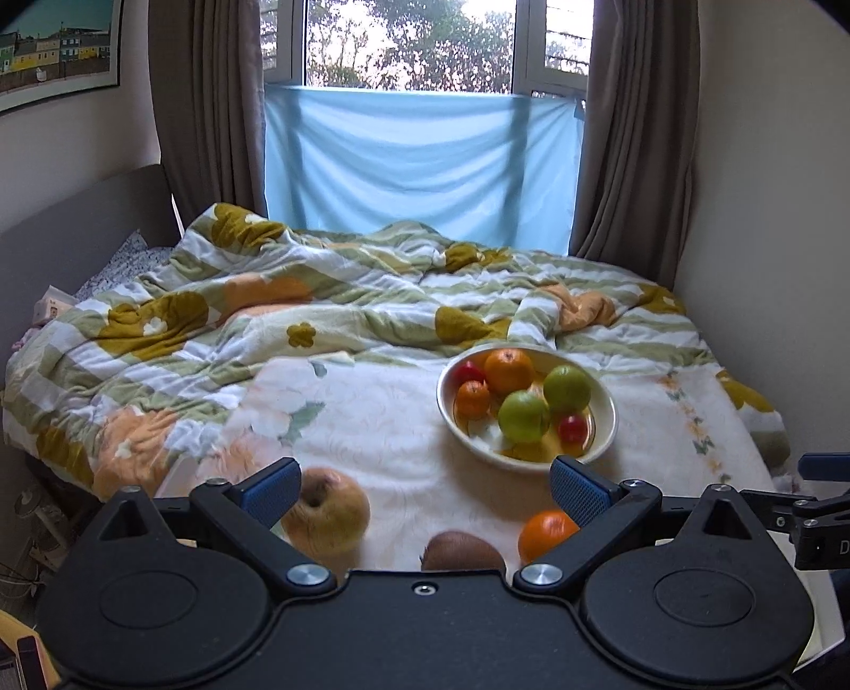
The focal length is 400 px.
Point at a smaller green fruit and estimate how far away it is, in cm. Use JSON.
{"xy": [524, 413], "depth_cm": 36.1}
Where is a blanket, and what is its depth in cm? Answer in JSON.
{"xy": [139, 386], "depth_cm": 69.2}
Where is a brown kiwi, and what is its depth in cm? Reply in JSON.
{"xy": [452, 549], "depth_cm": 25.7}
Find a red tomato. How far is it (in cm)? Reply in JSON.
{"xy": [574, 427], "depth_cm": 37.3}
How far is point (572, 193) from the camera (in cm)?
141.9
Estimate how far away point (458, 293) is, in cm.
105.7
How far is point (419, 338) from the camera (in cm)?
84.5
